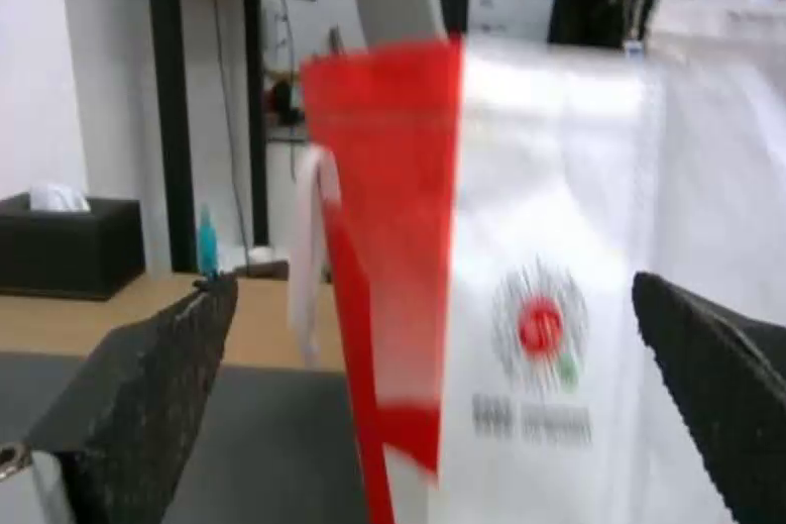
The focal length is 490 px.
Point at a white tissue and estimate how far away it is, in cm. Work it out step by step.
Position in the image: (49, 196)
Endpoints: (29, 197), (84, 197)
Size in the image = 84 − 29 = 55 px
Real size ≈ 8.5 cm
Depth = focal length × real size ÷ size in the image = 490 × 8.5 ÷ 55 = 75.7 cm
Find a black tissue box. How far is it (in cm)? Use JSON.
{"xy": [26, 251], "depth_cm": 71.7}
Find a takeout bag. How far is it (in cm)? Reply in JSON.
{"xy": [490, 186], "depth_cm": 23.0}
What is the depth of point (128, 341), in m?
0.09
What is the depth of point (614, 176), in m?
0.23
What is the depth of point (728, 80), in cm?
21.4
